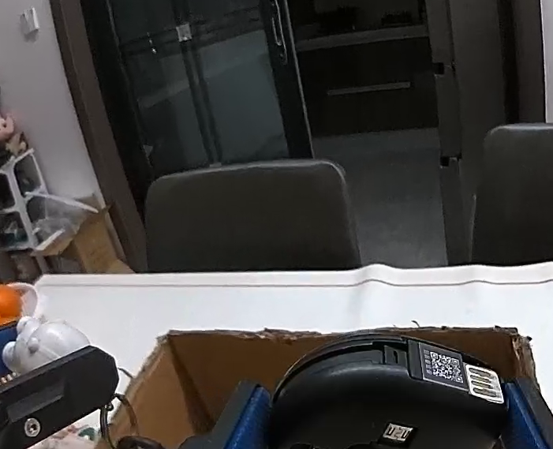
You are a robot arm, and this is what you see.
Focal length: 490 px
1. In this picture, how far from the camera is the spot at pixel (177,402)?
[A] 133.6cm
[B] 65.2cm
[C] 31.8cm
[C] 31.8cm
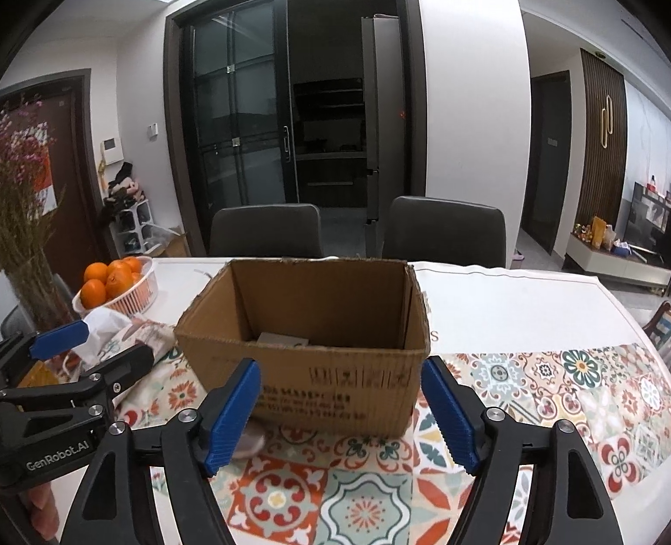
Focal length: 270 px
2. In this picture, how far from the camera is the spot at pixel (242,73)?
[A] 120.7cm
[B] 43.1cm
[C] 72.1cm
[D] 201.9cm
[A] 120.7cm
